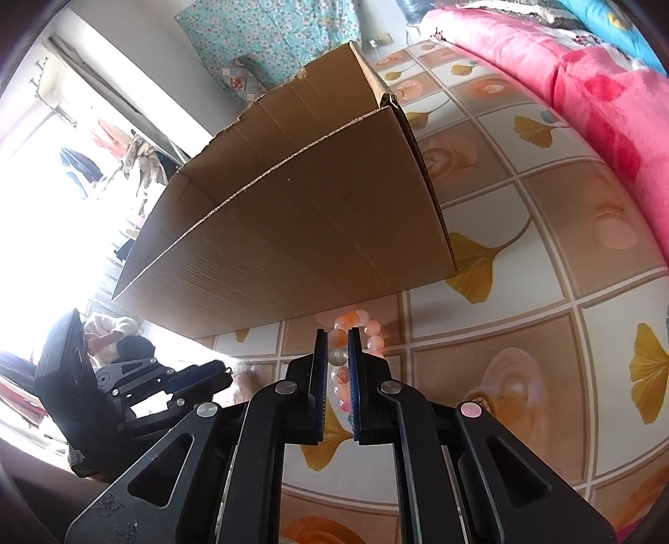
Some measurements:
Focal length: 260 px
1. What's the camera's distance to the surface at column 204, row 119 in cm?
130.4 cm
2. Distance, the surface at column 204, row 119 to the surface at column 333, row 206 in cm?
182.5 cm
3. How far are the surface at column 329, row 466 and the surface at column 260, row 353 from each other in cm?
10.8 cm
4. Relative to the camera, is the surface at column 333, row 206 farther off than the surface at column 373, row 427? Return a boolean.
true
5. Estimate the distance from the camera to the surface at column 430, row 189. (Unit: cm)
8.9 cm
6. Between the surface at column 395, row 383 and the surface at column 329, row 466, how much farther out is the latter in cm?
4.4 cm
7. In this image, is the surface at column 260, row 353 over 10 cm away from the camera? Return a boolean.
true
8. Give me the direct distance from the surface at column 430, row 189 to the surface at column 395, row 383. (Unit: cm)
7.1 cm
